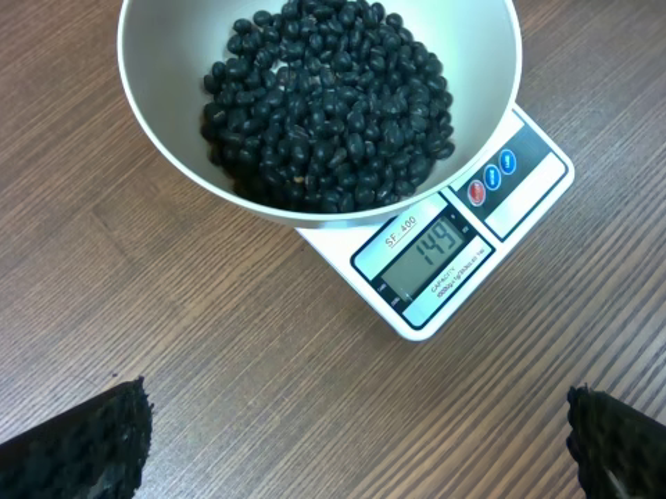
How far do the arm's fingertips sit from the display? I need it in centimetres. 17.0
